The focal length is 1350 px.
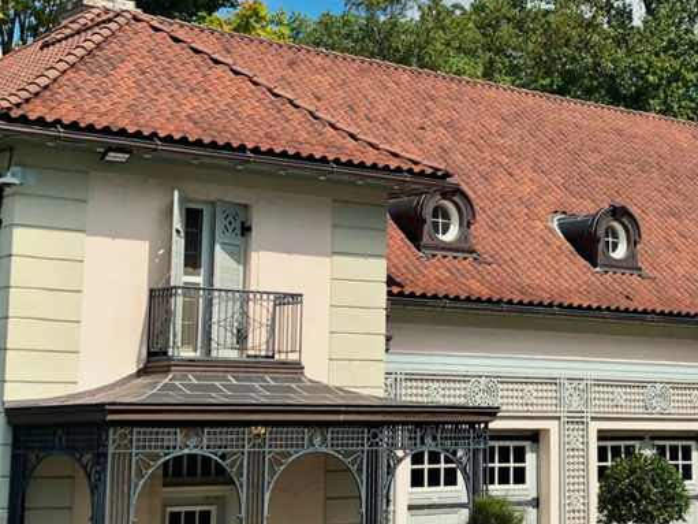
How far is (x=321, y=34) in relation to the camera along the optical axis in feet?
159

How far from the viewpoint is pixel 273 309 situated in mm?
15299

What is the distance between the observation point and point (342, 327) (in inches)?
627

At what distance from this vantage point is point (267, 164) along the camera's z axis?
597 inches

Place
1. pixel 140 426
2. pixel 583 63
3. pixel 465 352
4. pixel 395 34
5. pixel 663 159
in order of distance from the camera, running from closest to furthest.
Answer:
pixel 140 426 < pixel 465 352 < pixel 663 159 < pixel 583 63 < pixel 395 34

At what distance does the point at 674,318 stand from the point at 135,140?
30.3ft

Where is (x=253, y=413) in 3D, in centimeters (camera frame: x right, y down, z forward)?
(-92, 148, 1335)

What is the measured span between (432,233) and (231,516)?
5.34m

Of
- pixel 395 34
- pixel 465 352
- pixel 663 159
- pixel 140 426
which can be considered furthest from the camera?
pixel 395 34

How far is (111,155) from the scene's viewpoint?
14.5 meters

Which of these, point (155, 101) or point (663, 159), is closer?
point (155, 101)

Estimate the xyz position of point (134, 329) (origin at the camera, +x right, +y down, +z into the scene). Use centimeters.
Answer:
(-226, 71, 1467)

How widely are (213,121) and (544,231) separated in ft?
23.4

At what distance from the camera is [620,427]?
19.7 m

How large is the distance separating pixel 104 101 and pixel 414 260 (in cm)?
529

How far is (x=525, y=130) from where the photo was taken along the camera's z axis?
929 inches

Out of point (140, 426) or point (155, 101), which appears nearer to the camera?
point (140, 426)

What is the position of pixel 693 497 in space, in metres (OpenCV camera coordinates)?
(5.34, 3.66, 20.50)

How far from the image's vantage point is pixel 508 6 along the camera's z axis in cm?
4636

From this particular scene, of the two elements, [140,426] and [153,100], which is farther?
[153,100]

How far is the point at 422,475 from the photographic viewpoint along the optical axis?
1792 cm

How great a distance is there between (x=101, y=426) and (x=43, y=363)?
5.47 feet

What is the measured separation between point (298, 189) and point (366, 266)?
1.25m
